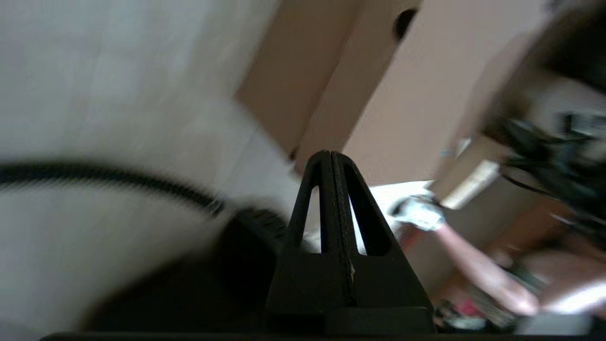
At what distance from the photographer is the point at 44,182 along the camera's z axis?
0.961ft

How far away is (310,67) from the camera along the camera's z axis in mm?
289

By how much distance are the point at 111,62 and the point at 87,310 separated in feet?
1.317

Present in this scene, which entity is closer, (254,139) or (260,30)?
(260,30)

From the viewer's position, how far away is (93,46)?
24.3 centimetres

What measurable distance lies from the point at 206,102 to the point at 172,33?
0.089 m

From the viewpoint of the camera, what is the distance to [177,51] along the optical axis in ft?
0.960

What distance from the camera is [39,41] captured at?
0.723 feet

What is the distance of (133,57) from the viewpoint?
10.58 inches

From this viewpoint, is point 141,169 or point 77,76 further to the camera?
point 141,169

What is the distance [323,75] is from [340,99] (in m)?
0.030

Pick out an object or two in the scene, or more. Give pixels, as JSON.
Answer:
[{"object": "shoebox", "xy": [402, 94]}]

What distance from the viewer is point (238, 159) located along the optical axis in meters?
0.459

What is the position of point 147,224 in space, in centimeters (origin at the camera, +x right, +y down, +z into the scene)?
(-22.0, 6.9, 43.1)

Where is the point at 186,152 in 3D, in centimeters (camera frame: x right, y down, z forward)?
(-14.8, -3.0, 38.9)

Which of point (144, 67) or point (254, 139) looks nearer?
point (144, 67)

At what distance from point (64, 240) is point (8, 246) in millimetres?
48

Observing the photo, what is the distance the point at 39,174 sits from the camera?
284 mm
